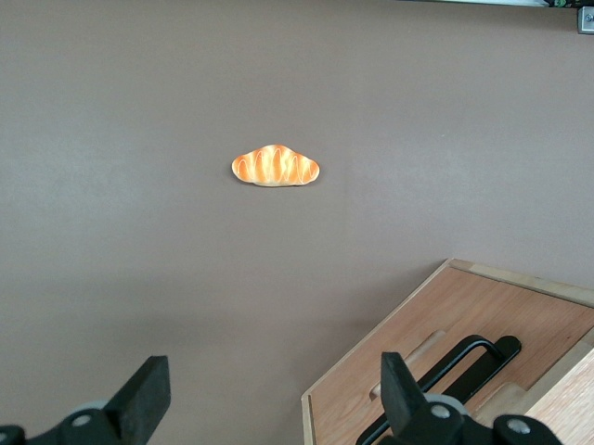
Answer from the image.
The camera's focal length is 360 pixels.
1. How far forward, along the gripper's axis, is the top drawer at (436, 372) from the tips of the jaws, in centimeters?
Around 14.4 cm forward.
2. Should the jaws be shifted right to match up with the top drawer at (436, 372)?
Yes.
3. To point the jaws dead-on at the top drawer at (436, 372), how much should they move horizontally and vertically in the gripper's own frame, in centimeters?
It's 13.7 cm right and 10.4 cm down.
